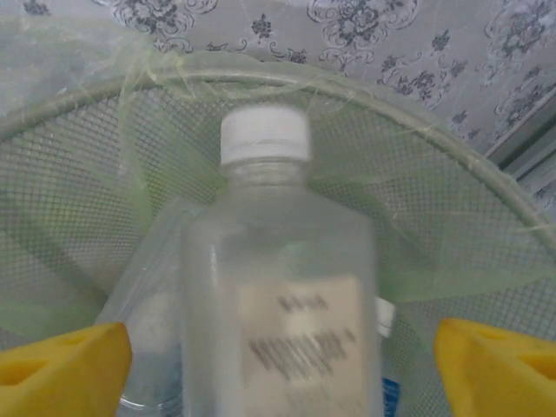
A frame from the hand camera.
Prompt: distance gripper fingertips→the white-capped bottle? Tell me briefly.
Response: Measured from the fingertips, the white-capped bottle is 0.8 centimetres away.

